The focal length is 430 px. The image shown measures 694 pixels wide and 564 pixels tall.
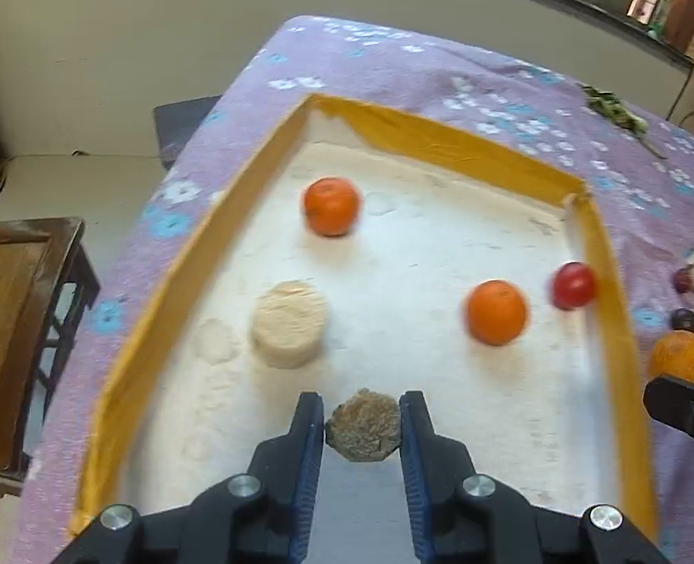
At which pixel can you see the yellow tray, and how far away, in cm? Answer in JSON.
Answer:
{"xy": [617, 302], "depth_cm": 21.5}

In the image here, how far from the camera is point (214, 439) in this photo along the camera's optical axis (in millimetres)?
165

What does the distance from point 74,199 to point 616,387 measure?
165.2 centimetres

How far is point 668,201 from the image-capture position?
390 millimetres

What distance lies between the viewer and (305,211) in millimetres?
241

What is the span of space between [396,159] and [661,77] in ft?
4.71

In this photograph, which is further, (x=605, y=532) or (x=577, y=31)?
(x=577, y=31)

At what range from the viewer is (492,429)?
0.623 ft

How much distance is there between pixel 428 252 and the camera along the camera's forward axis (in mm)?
261

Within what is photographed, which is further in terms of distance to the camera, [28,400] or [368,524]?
[28,400]

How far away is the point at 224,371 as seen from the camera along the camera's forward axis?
186mm

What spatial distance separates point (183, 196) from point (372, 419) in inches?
8.39

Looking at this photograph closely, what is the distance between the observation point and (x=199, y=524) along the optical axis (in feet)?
0.21

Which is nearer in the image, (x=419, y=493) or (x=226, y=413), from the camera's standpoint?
(x=419, y=493)

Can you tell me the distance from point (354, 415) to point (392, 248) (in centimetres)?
15.9

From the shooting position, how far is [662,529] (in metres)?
0.16

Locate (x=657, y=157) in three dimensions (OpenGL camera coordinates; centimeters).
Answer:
(44.1, 18.2, -46.9)

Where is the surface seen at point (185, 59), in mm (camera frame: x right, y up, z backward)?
(-531, 727, -1179)
